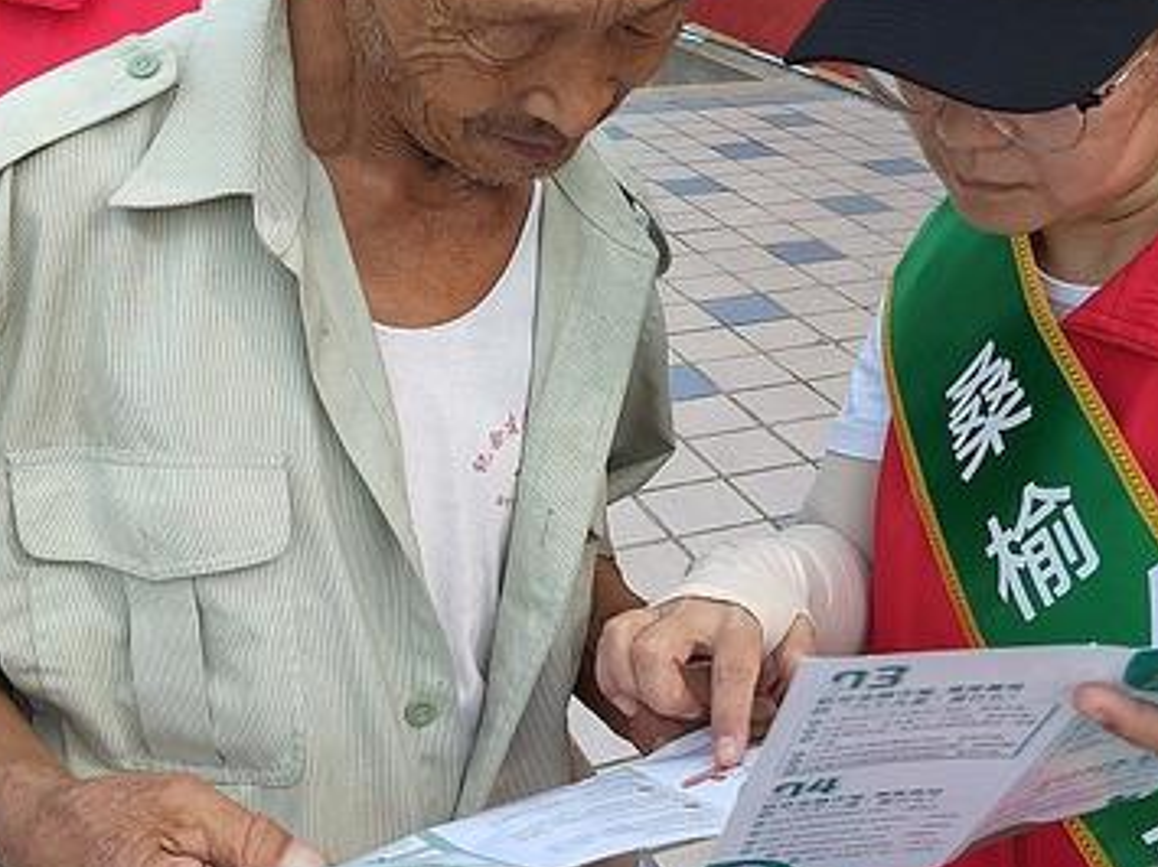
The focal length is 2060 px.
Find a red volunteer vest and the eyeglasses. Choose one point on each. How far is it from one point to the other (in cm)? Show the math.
Red volunteer vest: at (14, 14), depth ≈ 157.6 cm
Eyeglasses: at (1003, 125), depth ≈ 106.3 cm
Offset across the image ≈ 68.8 cm
Depth offset = 157.6 - 106.3 = 51.3 cm
Straight-line distance = √(offset across the image² + depth offset²) = √(68.8² + 51.3²) = 85.8 cm
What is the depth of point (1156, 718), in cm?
85.7
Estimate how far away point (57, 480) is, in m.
0.945
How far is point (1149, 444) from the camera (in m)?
1.066
